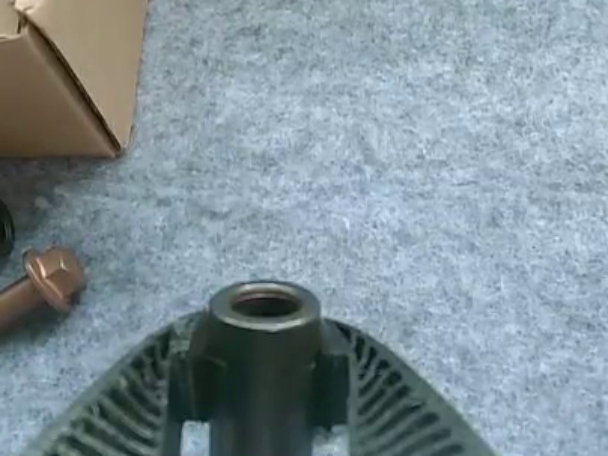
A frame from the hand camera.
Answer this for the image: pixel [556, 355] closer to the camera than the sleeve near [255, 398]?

No.

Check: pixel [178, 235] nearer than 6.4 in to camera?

No.

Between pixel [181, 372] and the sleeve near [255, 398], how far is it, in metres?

Roughly 0.013 m.

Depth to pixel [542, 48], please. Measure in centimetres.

Roughly 22.1 cm.

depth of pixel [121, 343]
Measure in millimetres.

Roughly 195 mm.

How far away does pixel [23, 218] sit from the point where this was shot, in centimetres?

Roughly 21.4 cm.

